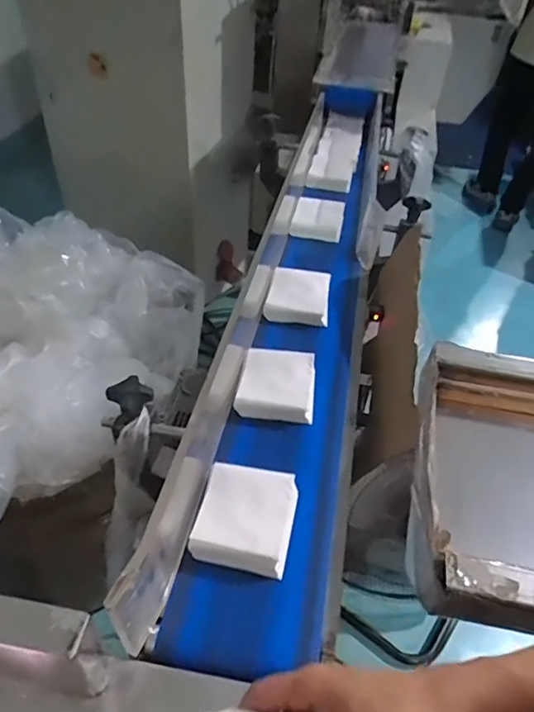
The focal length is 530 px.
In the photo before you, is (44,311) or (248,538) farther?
(44,311)

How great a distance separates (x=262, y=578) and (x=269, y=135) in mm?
916

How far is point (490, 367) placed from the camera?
2.037 ft

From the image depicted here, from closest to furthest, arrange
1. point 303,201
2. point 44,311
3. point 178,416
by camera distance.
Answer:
1. point 178,416
2. point 44,311
3. point 303,201

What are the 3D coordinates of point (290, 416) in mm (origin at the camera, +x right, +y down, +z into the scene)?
(28, 73, 638)

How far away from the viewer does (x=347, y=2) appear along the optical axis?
7.489ft

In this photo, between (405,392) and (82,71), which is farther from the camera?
(82,71)

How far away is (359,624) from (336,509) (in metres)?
0.902

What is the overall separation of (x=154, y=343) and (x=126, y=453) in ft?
1.683

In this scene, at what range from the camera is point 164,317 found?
1.030 metres

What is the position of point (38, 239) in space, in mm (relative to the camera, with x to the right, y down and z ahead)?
(-441, -226, 1018)

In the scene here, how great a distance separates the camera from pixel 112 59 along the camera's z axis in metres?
1.587

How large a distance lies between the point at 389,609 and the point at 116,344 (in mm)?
896

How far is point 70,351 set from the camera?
3.175 ft

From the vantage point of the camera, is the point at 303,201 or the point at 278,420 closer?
the point at 278,420

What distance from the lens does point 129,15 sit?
144.3 cm

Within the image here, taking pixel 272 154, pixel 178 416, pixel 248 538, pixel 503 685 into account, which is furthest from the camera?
pixel 272 154

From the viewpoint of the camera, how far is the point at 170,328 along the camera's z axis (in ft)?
3.386

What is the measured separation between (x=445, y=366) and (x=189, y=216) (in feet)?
4.744

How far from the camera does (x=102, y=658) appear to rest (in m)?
0.455

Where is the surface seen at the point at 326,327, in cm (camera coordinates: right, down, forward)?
(8.6, -4.1, 76.8)

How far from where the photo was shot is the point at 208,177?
179.1cm

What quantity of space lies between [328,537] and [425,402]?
181mm
